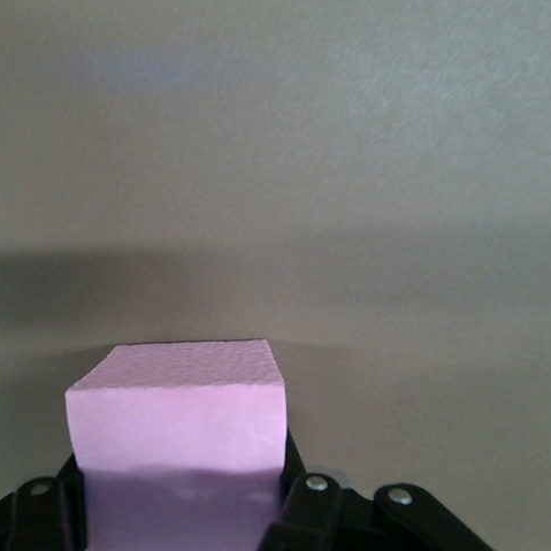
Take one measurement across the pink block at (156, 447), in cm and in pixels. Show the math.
True size ~ 5.6 cm
Endpoints: (74, 450), (283, 444)
Size in the image = sqrt((283 - 74)**2 + (450 - 444)**2) = 209 px
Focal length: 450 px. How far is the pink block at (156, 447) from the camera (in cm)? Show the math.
Distance = focal length * true size / size in the image = 450 * 5.6 / 209 = 12.1 cm
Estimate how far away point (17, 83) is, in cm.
16.5
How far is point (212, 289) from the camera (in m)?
0.18
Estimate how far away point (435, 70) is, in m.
0.16
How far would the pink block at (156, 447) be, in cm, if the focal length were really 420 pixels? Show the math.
Distance = focal length * true size / size in the image = 420 * 5.6 / 209 = 11.3 cm
